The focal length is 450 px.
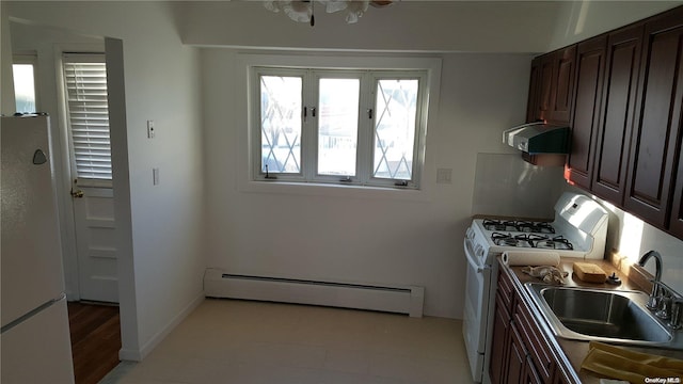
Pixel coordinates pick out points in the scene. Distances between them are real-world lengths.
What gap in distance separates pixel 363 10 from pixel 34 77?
298cm

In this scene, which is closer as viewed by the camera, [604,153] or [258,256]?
[604,153]

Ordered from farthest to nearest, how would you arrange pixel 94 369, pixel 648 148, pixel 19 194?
pixel 94 369
pixel 648 148
pixel 19 194

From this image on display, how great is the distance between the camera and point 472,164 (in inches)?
139

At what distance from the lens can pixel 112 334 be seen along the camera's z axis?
3.34 metres

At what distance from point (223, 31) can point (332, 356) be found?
246 centimetres

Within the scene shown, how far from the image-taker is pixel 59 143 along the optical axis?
139 inches

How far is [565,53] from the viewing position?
2633mm

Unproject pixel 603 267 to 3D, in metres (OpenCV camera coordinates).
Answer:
(1.44, 0.41, 2.49)

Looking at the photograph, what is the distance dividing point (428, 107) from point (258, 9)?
1.45 metres

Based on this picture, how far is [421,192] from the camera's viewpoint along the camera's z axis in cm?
362

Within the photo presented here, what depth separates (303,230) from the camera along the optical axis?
3.85 m

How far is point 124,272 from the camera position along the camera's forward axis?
2.91 metres

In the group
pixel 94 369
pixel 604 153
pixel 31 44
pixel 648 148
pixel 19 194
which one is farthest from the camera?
pixel 31 44

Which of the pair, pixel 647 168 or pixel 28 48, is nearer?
pixel 647 168

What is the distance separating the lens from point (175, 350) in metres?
3.16

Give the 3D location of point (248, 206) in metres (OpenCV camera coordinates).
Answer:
(-0.80, 0.12, 3.87)

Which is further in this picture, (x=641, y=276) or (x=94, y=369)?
(x=94, y=369)

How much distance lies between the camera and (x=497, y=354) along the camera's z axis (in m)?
2.57

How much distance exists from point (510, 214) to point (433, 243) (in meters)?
0.64

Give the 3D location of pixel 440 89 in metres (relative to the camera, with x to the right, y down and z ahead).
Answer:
(0.75, -0.78, 3.45)

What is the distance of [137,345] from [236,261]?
1.15m

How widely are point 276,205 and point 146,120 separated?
1.29 meters
